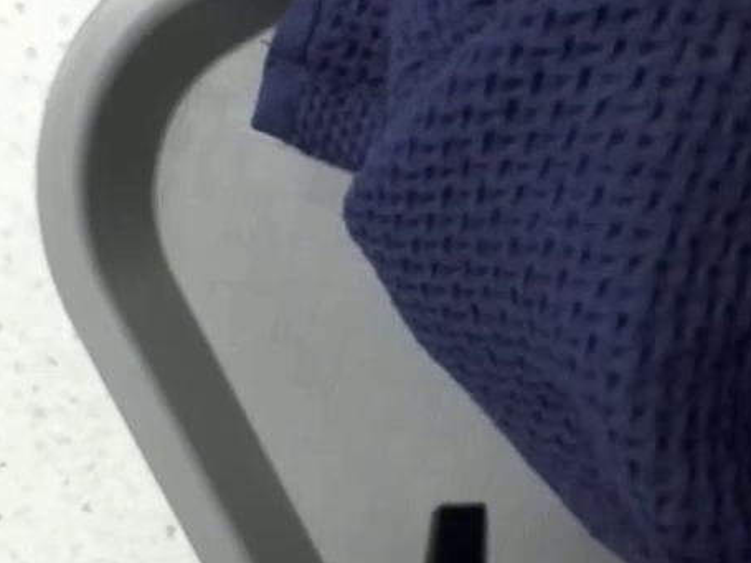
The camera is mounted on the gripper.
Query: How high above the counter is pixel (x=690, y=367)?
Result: 11.6 centimetres
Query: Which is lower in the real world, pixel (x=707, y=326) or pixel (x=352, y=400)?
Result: pixel (x=352, y=400)
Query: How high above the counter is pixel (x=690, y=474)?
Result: 11.5 centimetres
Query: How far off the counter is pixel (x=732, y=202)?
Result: 11.5 centimetres
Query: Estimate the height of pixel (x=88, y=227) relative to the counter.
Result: 1.6 centimetres
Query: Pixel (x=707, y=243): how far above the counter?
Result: 11.6 centimetres
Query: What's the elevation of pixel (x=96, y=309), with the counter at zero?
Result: 1.7 centimetres
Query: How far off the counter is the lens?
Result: 25.9 centimetres
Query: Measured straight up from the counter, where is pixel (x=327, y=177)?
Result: 0.0 centimetres
